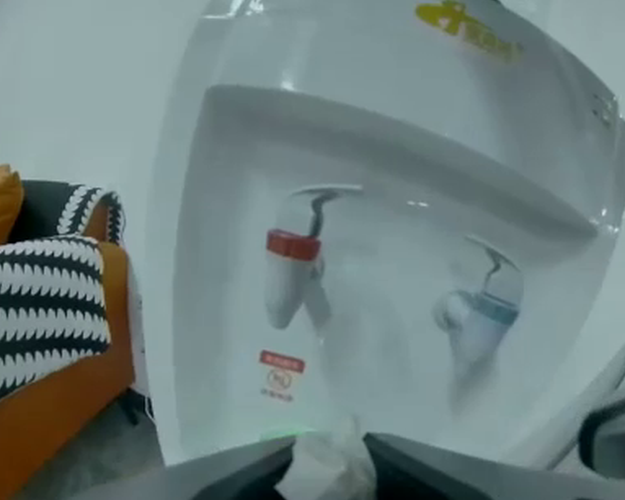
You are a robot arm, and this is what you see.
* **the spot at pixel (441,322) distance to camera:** 15 centimetres.
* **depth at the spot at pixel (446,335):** 15 centimetres.
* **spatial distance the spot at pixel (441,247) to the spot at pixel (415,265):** 2 centimetres.
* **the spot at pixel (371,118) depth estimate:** 12 centimetres.
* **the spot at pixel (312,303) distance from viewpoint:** 16 centimetres.
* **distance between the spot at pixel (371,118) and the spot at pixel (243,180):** 7 centimetres.
